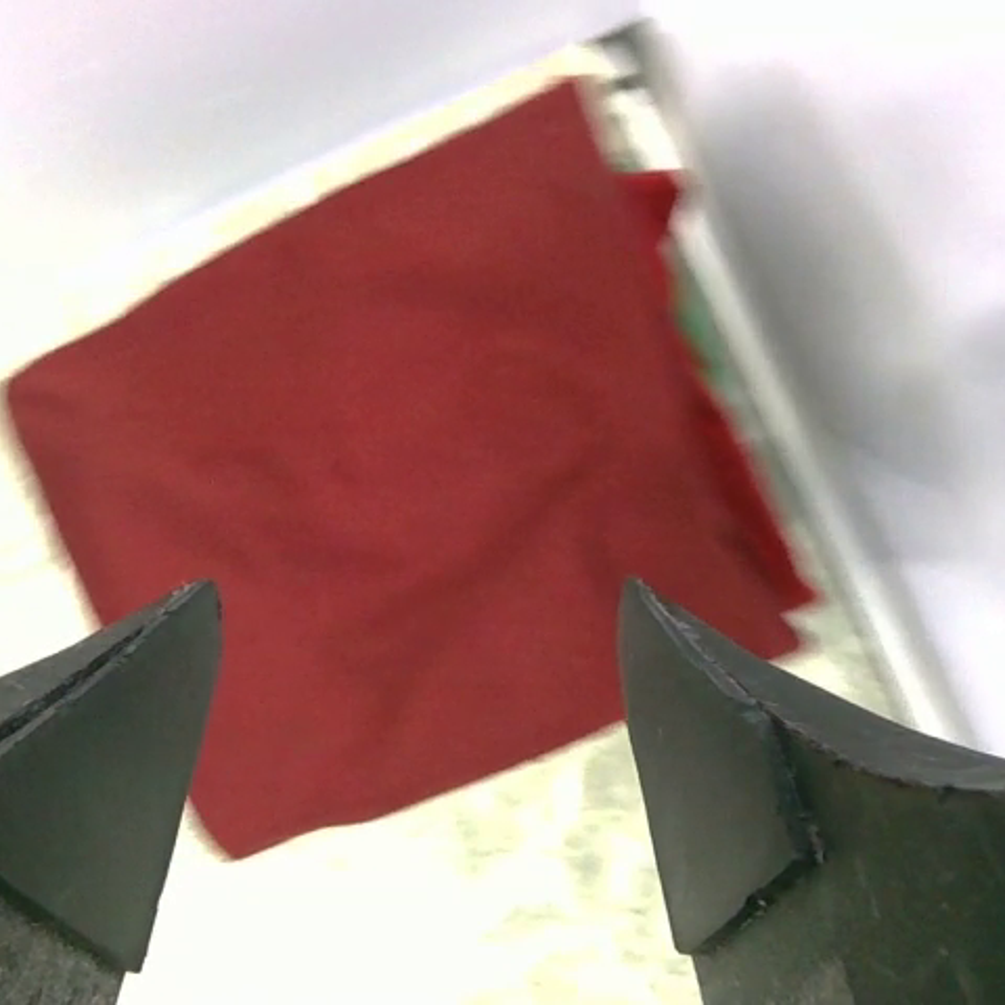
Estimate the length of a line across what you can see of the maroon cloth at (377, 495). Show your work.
Physical size: about 24.5 cm
Opposite edges: (99, 617), (684, 362)
Size in pixels = sqrt((684 - 99)^2 + (617 - 362)^2) = 638 px
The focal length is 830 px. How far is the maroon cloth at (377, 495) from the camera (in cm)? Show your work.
Depth = focal length * physical size / size in pixels = 830 * 24.5 / 638 = 31.9 cm
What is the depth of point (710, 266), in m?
0.398
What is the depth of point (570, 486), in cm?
28.7
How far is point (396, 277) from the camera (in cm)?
30.2
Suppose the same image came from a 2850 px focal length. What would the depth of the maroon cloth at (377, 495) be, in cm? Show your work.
Depth = focal length * physical size / size in pixels = 2850 * 24.5 / 638 = 109.4 cm
